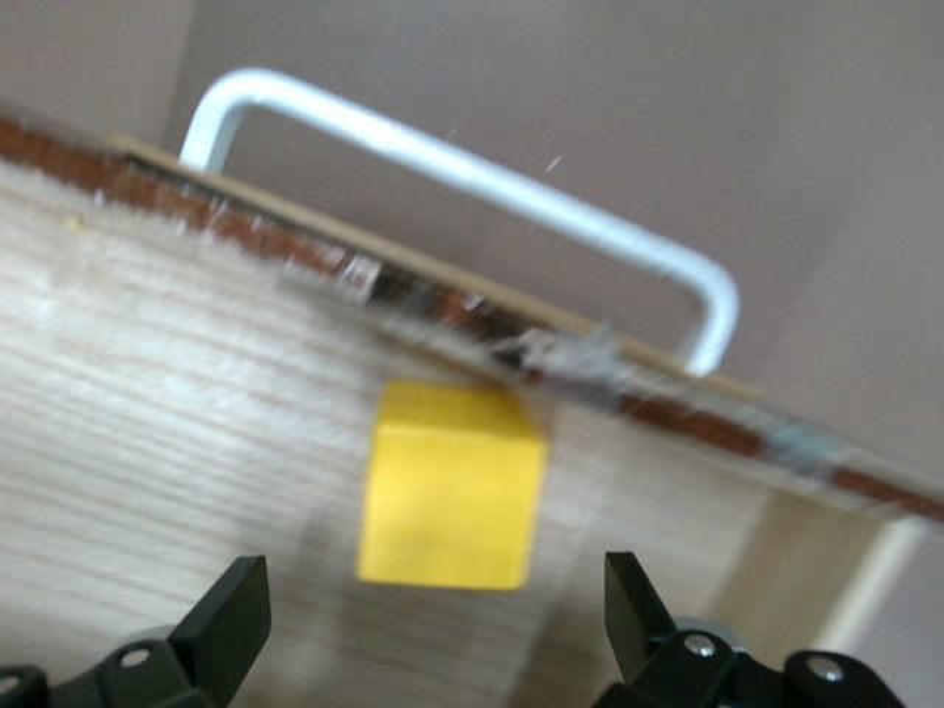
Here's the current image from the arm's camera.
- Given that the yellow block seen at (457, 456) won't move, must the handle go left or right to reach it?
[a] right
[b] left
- [a] right
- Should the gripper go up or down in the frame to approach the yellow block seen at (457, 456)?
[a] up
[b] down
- [a] up
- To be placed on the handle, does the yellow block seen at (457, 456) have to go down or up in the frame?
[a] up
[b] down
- [a] up
